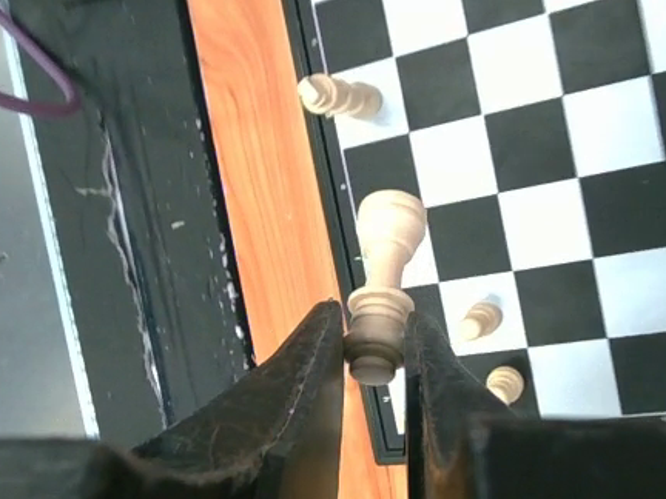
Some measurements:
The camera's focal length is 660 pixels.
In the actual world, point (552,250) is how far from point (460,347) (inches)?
around 2.5 inches
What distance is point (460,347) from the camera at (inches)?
around 12.1 inches
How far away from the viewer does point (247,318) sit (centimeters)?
around 38.1 centimeters
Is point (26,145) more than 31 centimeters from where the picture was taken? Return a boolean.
true
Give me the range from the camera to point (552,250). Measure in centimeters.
around 28.3 centimeters
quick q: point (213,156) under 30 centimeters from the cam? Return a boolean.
false
